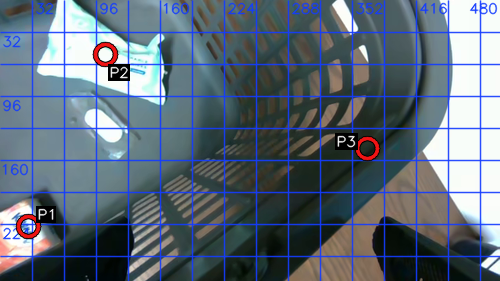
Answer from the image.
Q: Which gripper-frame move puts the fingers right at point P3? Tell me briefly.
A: 0.054 m right, 0.018 m up and 0.032 m forward, gripper frame.
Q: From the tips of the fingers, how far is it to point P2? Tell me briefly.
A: roughly 0.285 m
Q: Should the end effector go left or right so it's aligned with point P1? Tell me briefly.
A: Hmm, left.
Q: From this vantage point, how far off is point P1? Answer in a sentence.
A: I'd say 0.256 m.
